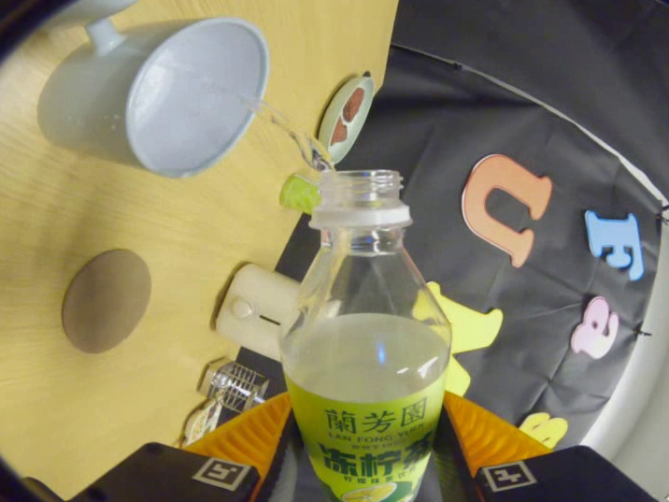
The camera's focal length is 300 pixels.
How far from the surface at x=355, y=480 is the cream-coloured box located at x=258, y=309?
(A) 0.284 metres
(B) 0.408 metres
B
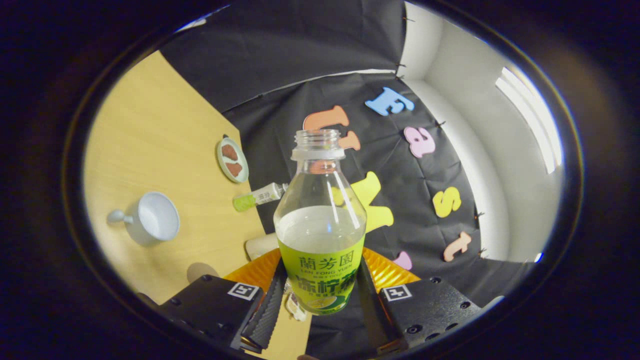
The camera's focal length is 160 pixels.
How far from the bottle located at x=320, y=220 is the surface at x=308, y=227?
0.009 metres
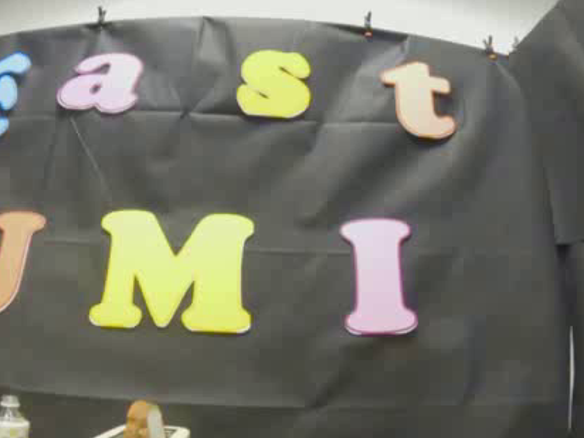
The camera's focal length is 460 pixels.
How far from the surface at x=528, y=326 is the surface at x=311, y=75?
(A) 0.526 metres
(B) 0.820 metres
B
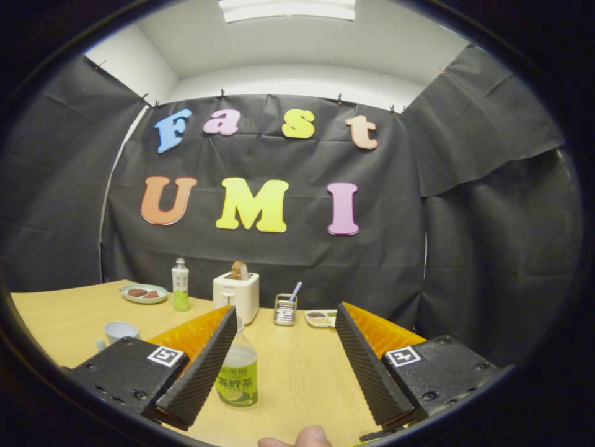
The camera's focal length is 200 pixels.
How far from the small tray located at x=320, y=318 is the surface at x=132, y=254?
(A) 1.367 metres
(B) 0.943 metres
B
